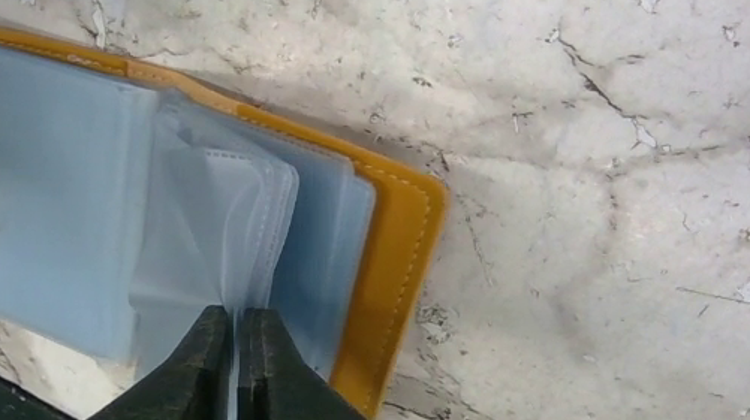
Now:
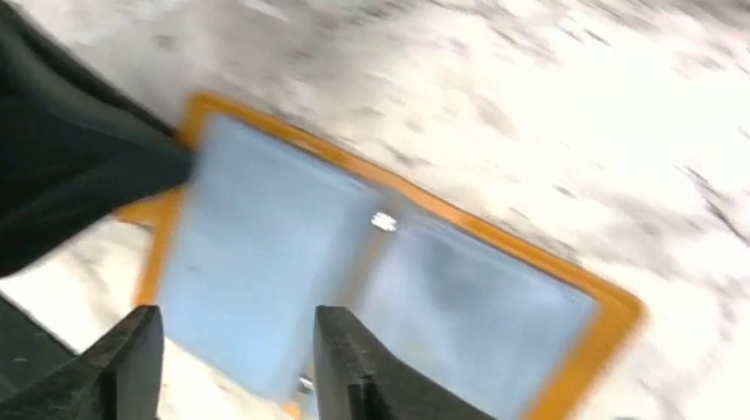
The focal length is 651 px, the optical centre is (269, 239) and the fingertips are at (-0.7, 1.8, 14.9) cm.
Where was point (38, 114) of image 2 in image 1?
out of view
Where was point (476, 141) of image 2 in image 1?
[315, 34]
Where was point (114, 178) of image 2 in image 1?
out of view
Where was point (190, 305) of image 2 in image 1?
[5, 270]
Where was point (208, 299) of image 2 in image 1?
[20, 259]
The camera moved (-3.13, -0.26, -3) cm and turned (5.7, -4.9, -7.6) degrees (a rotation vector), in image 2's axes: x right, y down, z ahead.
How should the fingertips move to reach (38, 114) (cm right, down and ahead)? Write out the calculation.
Same point in image 1: out of view, so can't triangulate
Depth by eye ≈ 16.4 cm
Right of the camera = (x − centre x) × depth / focal length = (38 − 269) × 16.4 / 651 = -5.8 cm
Down from the camera = (y − centre y) × depth / focal length = (114 − 239) × 16.4 / 651 = -3.1 cm
Offset = (right, down, depth) − fingertips = (-5.8, -3.1, 16.4) − (-0.7, 1.8, 14.9) = (-5.1, -4.9, 1.5) cm
Between the fingers? no
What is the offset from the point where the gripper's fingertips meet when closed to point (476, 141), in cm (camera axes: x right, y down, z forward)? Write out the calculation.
Same point in image 1: (315, 34)
Lens distortion: small
Corrected for the turn = (315, 34) rotated by (-5.7, 4.9, 7.6) degrees = (392, 113)
Shift in x = 392 − 476 = -84 px
Pixels from centre = 392 − 269 = 123 px
Depth = (focal length × move right − pixels from centre × move ahead) / shift = (651 × (-3.13) − 123 × (-3)) / (-84) = (-2037.63 − (-369)) / (-84) = -1668.63 / (-84) = 19.9 cm
Right of the camera = (x − centre x) × depth / focal length = (476 − 269) × 19.9 / 651 = 6.3 cm
Down from the camera = (y − centre y) × depth / focal length = (141 − 239) × 19.9 / 651 = -3.0 cm
Offset = (right, down, depth) − fingertips = (6.3, -3.0, 19.9) − (-0.7, 1.8, 14.9) = (7.0, -4.8, 5.0) cm
Between the fingers? no
